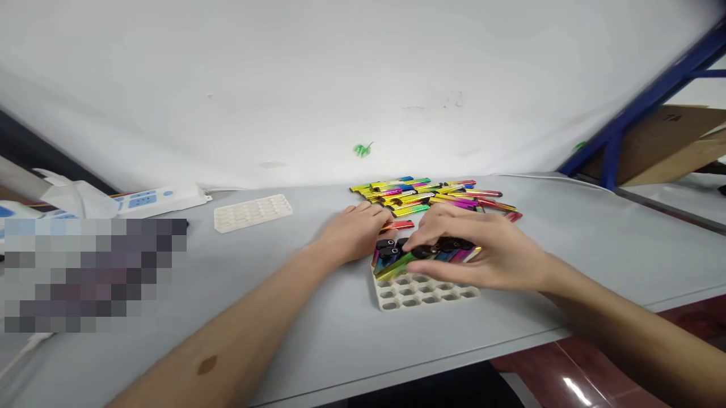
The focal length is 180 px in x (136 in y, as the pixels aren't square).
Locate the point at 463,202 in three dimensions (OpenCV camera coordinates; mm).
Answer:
(193, -5, 359)

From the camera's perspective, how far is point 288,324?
162mm

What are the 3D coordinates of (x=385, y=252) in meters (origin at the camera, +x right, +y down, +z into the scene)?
(0.019, 0.064, 0.182)

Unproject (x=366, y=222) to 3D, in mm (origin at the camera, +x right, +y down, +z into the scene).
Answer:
(-1, 31, 242)

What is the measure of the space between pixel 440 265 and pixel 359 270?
5.23 inches

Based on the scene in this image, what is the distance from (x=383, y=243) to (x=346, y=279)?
9.5 centimetres

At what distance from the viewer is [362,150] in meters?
0.39

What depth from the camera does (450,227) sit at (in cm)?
13.4

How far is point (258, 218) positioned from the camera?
1.023ft

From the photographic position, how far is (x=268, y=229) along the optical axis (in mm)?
297

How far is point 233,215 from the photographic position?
313 mm

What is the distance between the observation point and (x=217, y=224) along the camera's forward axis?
29.2 cm

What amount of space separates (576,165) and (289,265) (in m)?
0.82

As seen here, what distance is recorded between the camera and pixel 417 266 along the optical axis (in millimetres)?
140

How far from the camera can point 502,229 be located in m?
0.13
